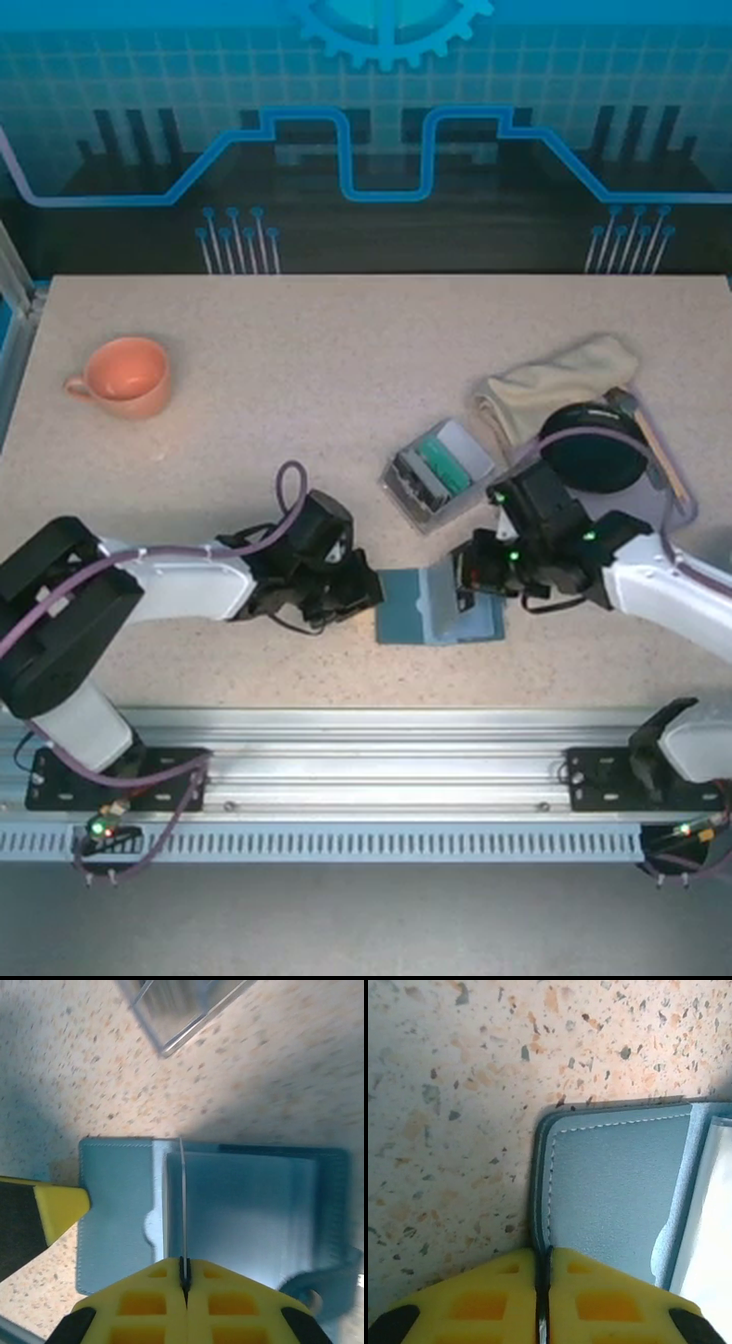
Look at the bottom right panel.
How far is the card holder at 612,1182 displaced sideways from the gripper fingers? right 1.9 centimetres
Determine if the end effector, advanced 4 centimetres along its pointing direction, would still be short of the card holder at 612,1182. no
